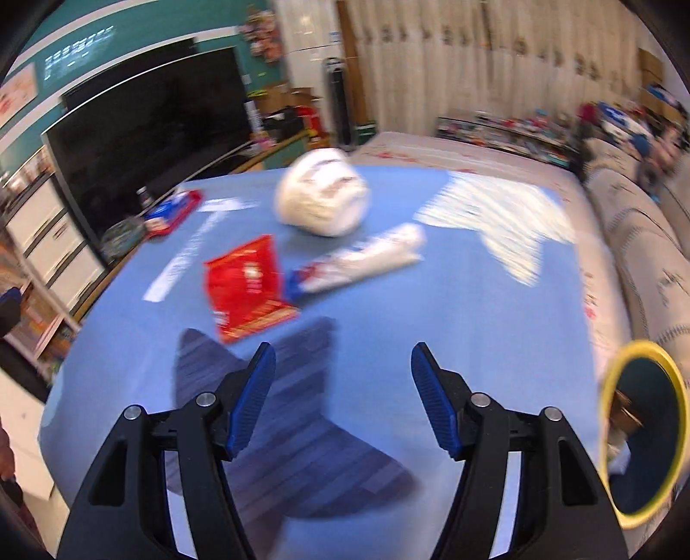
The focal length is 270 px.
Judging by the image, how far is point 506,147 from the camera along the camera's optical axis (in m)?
1.655

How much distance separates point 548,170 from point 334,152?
6.850 feet

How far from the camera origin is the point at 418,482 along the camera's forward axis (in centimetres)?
11.7

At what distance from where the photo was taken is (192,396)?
0.170 meters

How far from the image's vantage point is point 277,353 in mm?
191

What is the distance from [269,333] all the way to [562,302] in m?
0.259

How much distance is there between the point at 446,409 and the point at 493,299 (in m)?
0.154

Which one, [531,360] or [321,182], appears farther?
[321,182]

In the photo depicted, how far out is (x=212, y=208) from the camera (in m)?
0.375

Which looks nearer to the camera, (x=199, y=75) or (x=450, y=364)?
(x=450, y=364)

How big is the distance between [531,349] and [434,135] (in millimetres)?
2606

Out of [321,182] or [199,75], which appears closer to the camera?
[321,182]

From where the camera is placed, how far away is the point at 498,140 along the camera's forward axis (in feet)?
5.593

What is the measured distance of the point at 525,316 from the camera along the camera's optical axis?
178 mm

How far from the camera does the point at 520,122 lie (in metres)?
1.625

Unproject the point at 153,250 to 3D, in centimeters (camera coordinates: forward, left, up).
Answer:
(32.9, 29.0, 4.9)

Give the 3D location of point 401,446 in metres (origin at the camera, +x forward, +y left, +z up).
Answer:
(0.135, -0.035, -0.099)

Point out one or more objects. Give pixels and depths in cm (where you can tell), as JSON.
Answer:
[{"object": "yellow-rimmed bin", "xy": [677, 465]}, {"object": "cloth", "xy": [431, 310], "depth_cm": 19.8}]
